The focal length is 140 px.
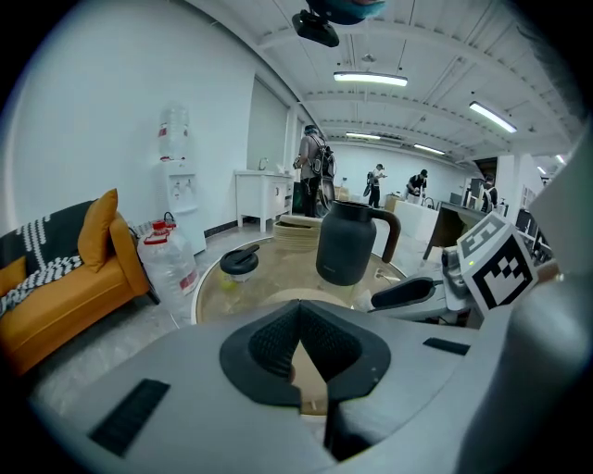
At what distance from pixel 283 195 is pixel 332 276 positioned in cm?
188.7

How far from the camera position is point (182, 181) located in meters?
0.89

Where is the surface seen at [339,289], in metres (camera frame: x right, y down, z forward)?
(0.112, 0.143, 0.344)

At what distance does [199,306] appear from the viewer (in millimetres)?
233

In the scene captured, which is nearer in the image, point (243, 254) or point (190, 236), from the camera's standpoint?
point (243, 254)

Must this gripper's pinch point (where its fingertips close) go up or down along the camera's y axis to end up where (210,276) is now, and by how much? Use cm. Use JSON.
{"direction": "down", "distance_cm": 5.1}

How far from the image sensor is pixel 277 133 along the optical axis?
87.45 inches

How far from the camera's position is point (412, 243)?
2141 millimetres

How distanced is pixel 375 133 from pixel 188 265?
5.61 meters

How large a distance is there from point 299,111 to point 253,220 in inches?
113.67

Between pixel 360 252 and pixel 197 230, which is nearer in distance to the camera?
pixel 360 252

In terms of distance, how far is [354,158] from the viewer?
4.56 meters

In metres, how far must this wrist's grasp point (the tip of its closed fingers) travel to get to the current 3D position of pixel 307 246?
0.36

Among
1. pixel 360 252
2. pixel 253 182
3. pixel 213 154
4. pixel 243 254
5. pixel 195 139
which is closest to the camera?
pixel 360 252

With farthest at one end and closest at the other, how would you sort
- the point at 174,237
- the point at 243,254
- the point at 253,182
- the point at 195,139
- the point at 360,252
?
1. the point at 253,182
2. the point at 195,139
3. the point at 174,237
4. the point at 243,254
5. the point at 360,252

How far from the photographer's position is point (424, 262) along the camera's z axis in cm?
148.6

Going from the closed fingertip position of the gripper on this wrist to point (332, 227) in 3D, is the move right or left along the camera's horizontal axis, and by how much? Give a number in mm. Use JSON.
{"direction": "right", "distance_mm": 68}

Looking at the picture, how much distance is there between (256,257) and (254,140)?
2.13 meters

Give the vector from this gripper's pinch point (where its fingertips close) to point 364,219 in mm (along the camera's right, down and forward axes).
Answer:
(132, -85, 163)

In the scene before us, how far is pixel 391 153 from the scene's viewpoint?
4.01 metres

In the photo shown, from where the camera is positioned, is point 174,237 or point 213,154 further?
point 213,154

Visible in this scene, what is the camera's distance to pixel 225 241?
4.820ft

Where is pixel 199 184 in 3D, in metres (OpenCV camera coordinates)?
(-1.031, -0.535, 1.269)

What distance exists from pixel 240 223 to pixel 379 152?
5.17 m

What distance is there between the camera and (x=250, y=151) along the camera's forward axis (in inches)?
70.94

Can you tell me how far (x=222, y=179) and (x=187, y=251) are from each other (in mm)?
1265

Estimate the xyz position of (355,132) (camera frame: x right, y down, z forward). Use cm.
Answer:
(201.0, -352.2, 399.1)
